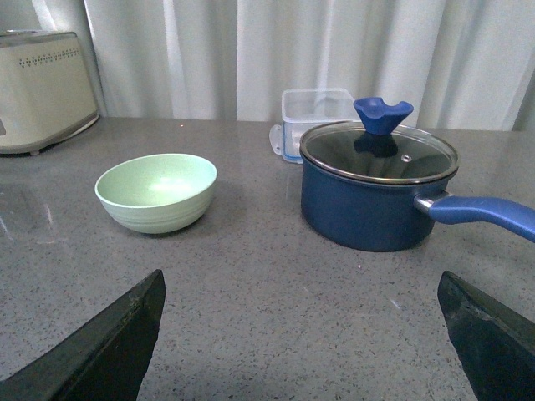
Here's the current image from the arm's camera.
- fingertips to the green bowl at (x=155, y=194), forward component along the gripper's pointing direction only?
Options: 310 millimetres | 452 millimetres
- 310 millimetres
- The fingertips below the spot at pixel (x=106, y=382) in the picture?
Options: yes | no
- no
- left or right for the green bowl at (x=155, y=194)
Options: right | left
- left
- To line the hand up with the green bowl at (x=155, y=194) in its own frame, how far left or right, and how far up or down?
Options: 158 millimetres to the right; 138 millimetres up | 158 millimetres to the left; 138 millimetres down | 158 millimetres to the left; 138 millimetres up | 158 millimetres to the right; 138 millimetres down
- 158 millimetres to the left; 138 millimetres down
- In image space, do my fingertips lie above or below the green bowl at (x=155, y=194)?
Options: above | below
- below
